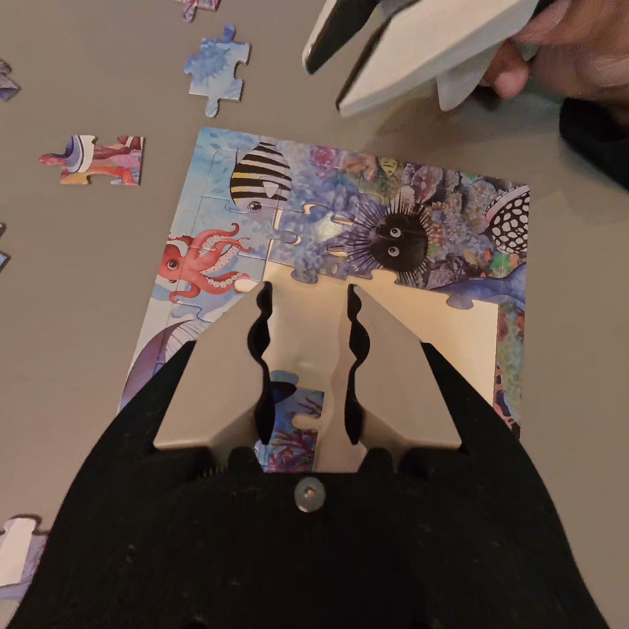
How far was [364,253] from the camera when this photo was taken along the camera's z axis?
0.160 metres

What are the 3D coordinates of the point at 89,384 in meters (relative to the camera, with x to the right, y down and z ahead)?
(-0.121, 0.038, 0.142)

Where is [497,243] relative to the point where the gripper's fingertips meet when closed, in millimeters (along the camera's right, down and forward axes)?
(113, -30, 11)

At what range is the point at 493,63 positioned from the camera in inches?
5.45

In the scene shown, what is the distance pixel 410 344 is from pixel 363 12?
0.123m

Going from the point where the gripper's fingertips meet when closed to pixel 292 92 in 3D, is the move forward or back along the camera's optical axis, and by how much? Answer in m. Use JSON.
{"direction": "forward", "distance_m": 0.026}

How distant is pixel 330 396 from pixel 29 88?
27.6 cm

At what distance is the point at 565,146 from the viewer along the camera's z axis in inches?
6.97

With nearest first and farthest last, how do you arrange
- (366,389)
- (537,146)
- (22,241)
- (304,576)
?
(304,576) < (366,389) < (22,241) < (537,146)

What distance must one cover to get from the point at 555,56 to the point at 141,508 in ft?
0.894

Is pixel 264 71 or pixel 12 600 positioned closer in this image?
pixel 12 600

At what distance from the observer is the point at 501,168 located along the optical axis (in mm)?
173

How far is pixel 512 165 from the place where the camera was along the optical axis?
173 millimetres

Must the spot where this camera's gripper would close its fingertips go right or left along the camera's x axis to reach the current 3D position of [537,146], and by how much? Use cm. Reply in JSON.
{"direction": "right", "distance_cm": 14.9}

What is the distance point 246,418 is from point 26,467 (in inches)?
6.05

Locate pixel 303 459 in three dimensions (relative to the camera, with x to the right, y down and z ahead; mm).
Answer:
(-6, 76, 139)

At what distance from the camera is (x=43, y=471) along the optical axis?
0.134m

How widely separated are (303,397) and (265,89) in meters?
0.203

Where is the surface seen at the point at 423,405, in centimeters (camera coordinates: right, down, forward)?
(3.0, 2.5, 7.2)

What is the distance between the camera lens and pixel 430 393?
0.075 meters

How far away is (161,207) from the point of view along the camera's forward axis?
0.531ft

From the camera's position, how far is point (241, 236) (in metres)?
0.159

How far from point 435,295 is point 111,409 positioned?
191mm

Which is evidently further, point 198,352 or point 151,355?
point 151,355

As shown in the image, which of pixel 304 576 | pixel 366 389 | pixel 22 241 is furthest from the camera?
pixel 22 241

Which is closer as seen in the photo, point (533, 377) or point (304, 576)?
point (304, 576)

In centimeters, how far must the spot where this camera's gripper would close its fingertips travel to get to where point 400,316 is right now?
5.2
